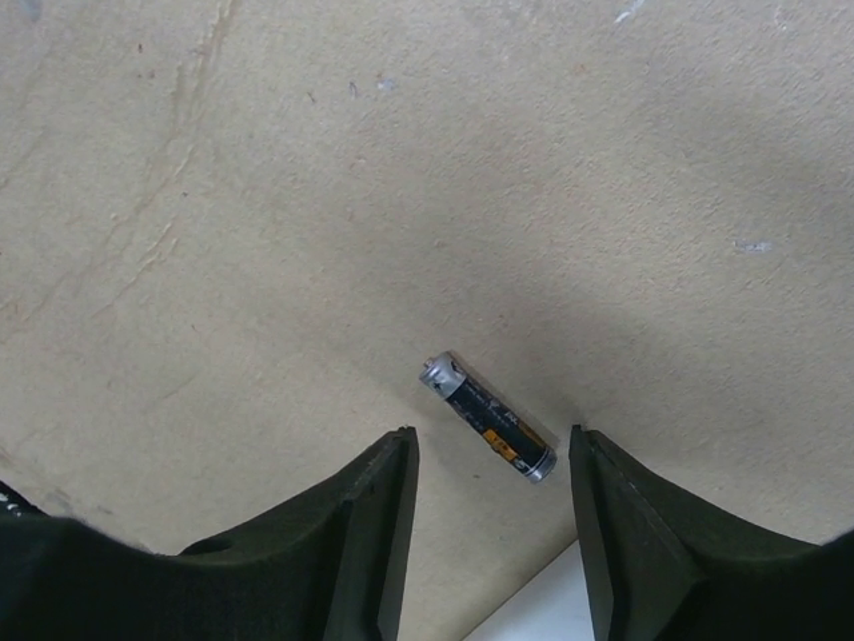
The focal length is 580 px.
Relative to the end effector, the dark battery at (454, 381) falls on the left.
